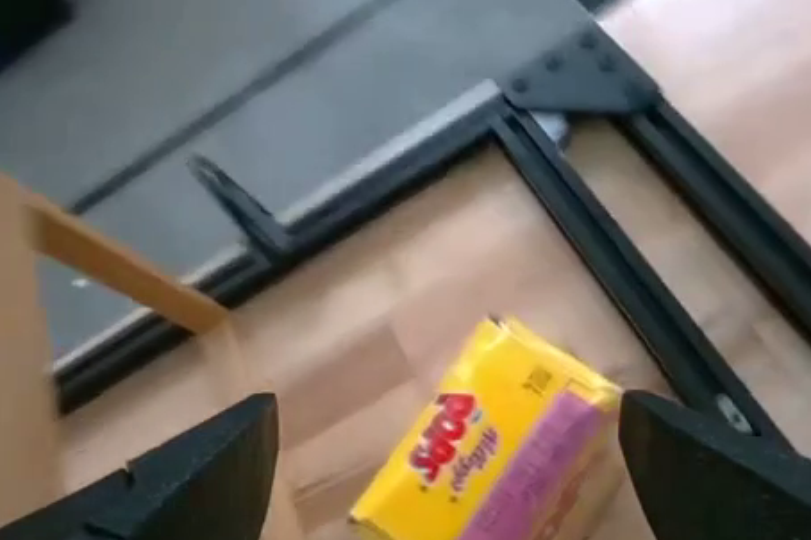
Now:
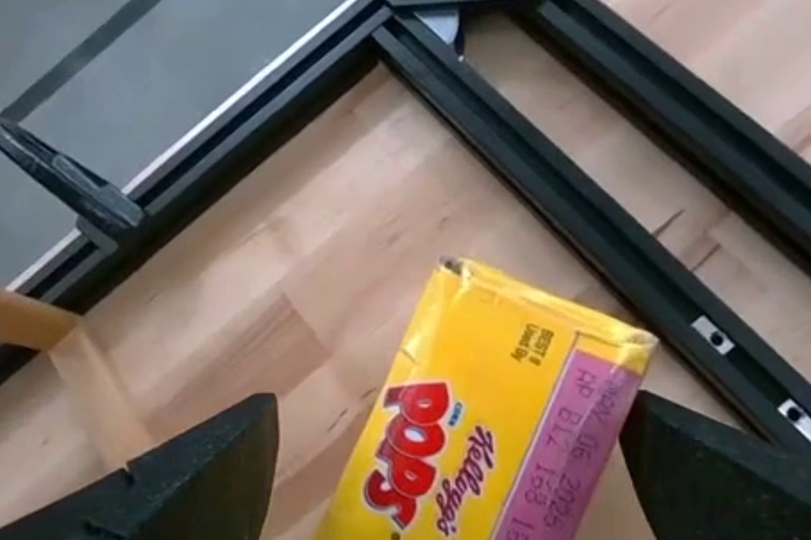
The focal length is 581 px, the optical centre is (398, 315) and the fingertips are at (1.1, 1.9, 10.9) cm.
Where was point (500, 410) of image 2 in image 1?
[506, 419]
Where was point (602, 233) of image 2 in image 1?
[651, 311]
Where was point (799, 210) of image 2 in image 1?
out of view
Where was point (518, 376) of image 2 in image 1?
[523, 399]
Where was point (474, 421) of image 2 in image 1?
[488, 423]
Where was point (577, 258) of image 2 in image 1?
[631, 331]
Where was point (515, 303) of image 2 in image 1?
[532, 351]
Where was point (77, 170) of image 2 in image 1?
[250, 202]
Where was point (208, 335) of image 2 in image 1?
[324, 343]
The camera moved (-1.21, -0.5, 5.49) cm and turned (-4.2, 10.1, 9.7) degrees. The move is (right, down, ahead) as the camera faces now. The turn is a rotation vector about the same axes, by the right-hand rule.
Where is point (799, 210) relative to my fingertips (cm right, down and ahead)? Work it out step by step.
Same point in image 1: out of view, so can't triangulate
Estimated depth ≈ 19.6 cm
Right of the camera ≈ 13.7 cm
Down from the camera ≈ -3.6 cm
Offset = (right, down, depth) − fingertips = (13.7, -3.6, 19.6) − (1.1, 1.9, 10.9) = (12.6, -5.5, 8.7) cm
Would closing now pinch that exact spot? no
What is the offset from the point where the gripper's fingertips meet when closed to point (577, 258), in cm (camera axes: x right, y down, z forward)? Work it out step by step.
Same point in image 1: (631, 331)
Lens distortion: small
Without the rotation = (631, 331) rotated by (4.2, -10.1, -9.7) degrees = (516, 260)
Disparity in x = 516 − 577 = -61 px
Pixels from centre = 516 − 398 = 118 px
Depth = (focal length × move right − pixels from centre × move ahead) / disparity = (581 × (-1.21) − 118 × 5.49) / (-61) = (-703.01 − 647.82) / (-61) = -1350.83 / (-61) = 22.1 cm
Right of the camera = (x − centre x) × depth / focal length = (577 − 398) × 22.1 / 581 = 6.8 cm
Down from the camera = (y − centre y) × depth / focal length = (258 − 315) × 22.1 / 581 = -2.2 cm
Offset = (right, down, depth) − fingertips = (6.8, -2.2, 22.1) − (1.1, 1.9, 10.9) = (5.7, -4.1, 11.2) cm
Would closing now pinch that exact spot? no
